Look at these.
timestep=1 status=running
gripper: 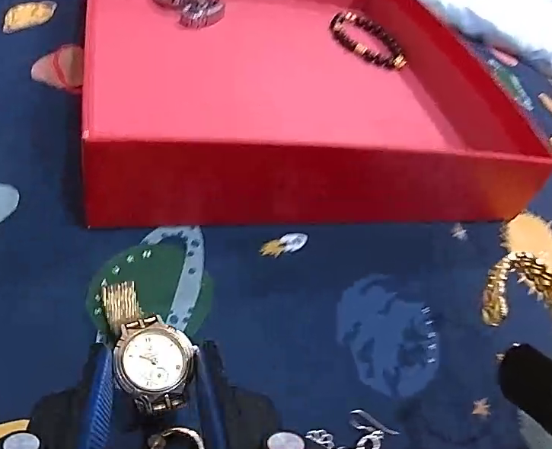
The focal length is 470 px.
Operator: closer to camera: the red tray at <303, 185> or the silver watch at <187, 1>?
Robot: It's the red tray.
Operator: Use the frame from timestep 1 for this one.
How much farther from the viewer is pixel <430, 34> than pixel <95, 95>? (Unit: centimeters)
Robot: Depth difference is 9.2 cm.
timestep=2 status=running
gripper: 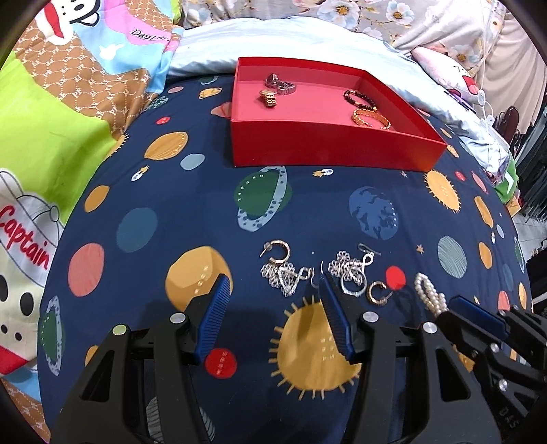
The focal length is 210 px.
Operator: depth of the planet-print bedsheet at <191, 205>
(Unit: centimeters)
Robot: Somewhere near 16.0 cm.
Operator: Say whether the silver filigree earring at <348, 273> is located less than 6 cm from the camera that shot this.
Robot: No.
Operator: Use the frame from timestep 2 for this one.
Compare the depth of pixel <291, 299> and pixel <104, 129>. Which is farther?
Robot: I think pixel <104, 129>.
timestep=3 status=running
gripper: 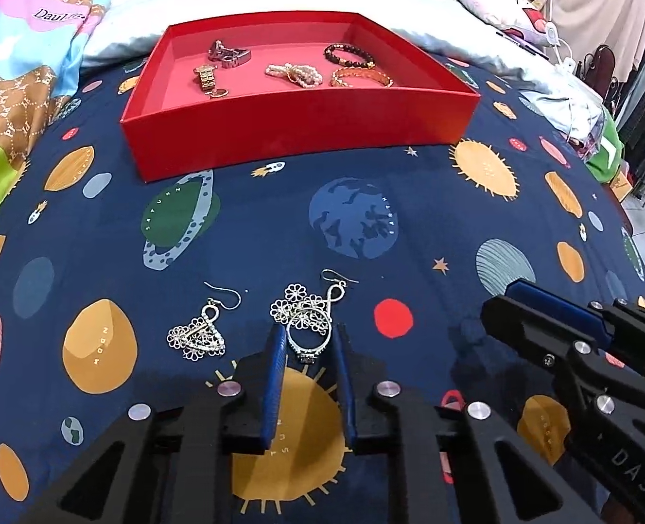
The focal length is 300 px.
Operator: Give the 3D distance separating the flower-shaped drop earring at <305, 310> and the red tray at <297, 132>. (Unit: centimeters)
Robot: The distance is about 10.6 cm.
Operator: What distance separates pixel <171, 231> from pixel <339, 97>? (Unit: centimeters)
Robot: My estimate is 12.2 cm.
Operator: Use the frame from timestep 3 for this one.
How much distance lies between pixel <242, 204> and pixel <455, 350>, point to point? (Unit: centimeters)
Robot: Straight line: 13.8 cm.
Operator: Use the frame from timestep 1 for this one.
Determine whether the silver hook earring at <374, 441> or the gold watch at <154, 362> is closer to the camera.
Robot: The gold watch is nearer the lens.
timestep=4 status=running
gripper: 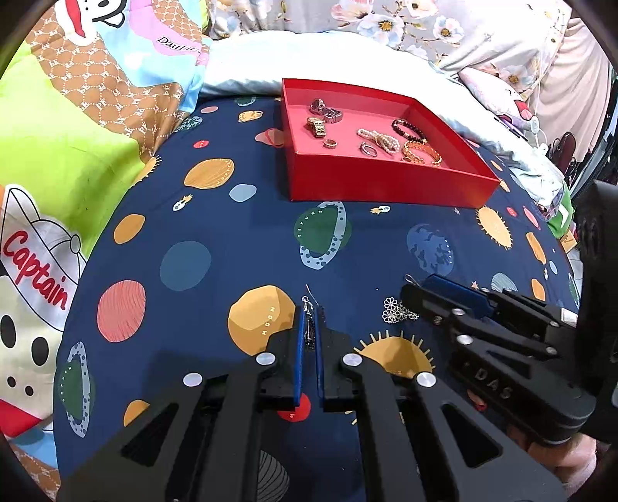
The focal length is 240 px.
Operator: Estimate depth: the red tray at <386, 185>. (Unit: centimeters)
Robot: 19.7 cm, roughly.
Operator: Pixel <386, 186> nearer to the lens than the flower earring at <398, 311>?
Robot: No.
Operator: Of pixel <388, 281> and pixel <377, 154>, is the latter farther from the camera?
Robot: Yes.
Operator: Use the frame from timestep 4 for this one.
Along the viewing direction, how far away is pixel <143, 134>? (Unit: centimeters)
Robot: About 21.1 cm from the camera.
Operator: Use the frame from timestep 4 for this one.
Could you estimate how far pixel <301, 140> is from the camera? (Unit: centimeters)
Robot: About 26.3 cm from the camera.
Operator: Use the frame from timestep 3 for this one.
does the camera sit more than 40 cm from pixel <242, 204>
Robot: No.
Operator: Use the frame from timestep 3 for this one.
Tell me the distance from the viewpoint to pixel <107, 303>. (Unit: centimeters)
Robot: 12.2 cm or so.
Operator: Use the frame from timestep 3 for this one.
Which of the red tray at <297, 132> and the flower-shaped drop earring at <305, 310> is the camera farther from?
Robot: Probably the red tray.
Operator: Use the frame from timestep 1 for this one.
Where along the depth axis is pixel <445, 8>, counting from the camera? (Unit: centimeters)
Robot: I'd estimate 41.2 cm.
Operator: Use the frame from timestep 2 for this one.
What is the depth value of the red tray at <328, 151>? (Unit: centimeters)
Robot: I'd say 17.8 cm.
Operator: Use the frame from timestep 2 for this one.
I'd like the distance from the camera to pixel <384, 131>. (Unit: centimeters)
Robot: 15.9 cm or so.
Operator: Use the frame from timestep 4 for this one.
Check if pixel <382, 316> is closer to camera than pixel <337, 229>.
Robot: Yes.
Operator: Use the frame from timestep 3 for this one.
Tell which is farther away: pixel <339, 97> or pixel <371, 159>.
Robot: Pixel <371, 159>, by depth.
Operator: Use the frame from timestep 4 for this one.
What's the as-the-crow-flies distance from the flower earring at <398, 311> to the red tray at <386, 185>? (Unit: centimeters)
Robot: Looks like 10.8 cm.
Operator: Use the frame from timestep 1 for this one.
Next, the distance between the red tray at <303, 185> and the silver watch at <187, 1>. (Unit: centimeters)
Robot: It's about 19.2 cm.
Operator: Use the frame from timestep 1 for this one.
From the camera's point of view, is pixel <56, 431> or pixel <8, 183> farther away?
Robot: Pixel <8, 183>, I'd say.
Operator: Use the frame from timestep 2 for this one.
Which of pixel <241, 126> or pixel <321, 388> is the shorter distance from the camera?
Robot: Should be pixel <321, 388>.
